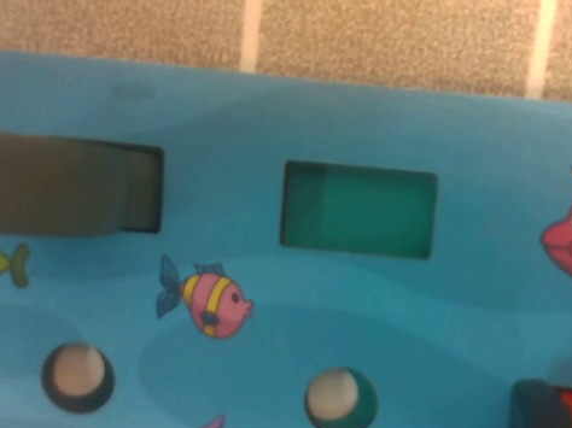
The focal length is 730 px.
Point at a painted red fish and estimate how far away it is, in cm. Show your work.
Position in the image: (215, 302)
Endpoints: (161, 292), (251, 306)
Apparent span = √((251 - 161)² + (306 - 292)²) = 91 px
Actual span ≈ 1.6 cm
Distance = focal length × actual span / apparent span = 730 × 1.6 / 91 = 12.8 cm
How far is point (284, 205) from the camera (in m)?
0.12
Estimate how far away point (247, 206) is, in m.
0.12
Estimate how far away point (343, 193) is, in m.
0.12
